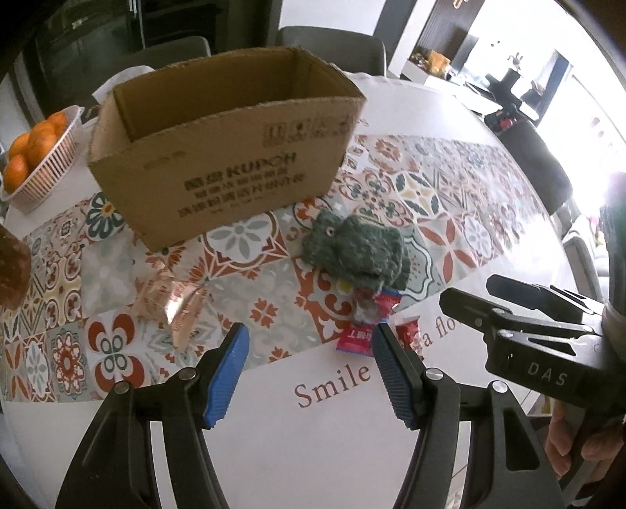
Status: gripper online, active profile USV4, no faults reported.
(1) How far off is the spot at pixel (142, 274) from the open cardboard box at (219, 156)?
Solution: 16.5 cm.
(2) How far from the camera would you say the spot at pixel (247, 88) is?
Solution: 23.2 cm.
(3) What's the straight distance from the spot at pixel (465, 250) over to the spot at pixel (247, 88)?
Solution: 38.7 cm.
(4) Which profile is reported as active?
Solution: USV4
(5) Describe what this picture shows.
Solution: Black gripper fingers reach over a white table with a patterned tile-like design, where a cardboard box, a basket of orange fruit, a dark green fuzzy item and some shiny wrappers are lying, while another gripper is held at the right.
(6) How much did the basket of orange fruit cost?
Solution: I can't tell the price from the photo.
